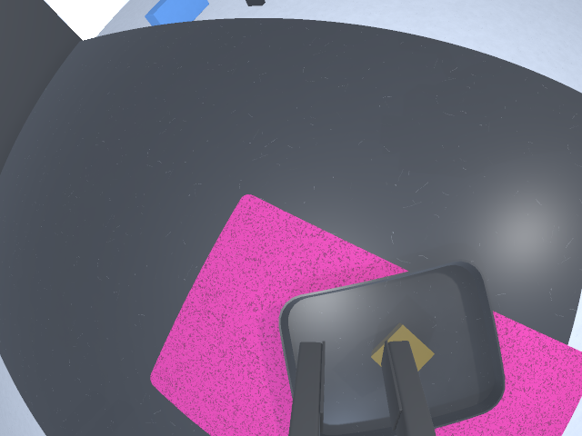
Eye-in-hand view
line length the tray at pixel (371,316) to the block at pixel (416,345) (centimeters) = 7.1
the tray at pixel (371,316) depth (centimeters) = 31.9
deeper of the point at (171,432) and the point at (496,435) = point at (171,432)
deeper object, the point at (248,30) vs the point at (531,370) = point at (248,30)
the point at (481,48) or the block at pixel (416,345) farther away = point at (481,48)
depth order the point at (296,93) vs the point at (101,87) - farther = point at (101,87)
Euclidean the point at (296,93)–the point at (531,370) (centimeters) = 51.8
